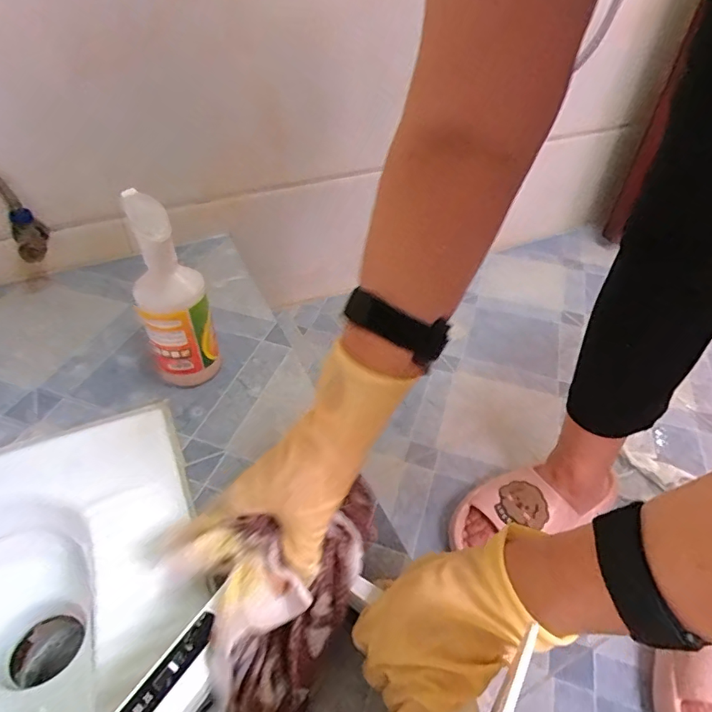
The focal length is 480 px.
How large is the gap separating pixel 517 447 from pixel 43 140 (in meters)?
1.03

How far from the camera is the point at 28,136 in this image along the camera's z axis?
88.2cm

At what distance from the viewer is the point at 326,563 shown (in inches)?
13.88

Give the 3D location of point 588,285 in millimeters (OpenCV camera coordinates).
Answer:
(534, -161, 1113)

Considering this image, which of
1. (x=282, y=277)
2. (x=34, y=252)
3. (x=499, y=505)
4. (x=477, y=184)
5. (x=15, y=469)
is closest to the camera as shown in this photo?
(x=477, y=184)

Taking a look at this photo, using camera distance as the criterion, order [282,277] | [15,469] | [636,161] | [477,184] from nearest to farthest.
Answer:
[477,184] < [15,469] < [282,277] < [636,161]

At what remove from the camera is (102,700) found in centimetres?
35.4

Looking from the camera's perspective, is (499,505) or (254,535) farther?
(499,505)

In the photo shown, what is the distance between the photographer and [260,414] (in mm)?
560

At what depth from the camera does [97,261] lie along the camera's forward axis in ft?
2.53

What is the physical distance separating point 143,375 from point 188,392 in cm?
6.5

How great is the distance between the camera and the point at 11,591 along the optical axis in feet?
1.79

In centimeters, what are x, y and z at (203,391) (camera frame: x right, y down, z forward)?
(-18.3, 4.2, 58.1)

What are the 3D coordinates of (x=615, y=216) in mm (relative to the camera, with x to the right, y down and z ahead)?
(580, -313, 1083)

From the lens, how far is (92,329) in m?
0.66

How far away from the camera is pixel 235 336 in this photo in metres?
0.66

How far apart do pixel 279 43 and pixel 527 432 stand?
0.78 meters

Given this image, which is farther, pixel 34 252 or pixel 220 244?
pixel 220 244

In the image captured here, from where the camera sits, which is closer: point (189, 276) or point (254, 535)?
point (254, 535)

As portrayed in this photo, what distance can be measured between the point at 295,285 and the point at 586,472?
589 millimetres

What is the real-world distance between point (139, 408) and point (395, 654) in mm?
397

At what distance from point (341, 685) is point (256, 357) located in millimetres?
381

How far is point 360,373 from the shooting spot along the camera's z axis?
0.31 meters
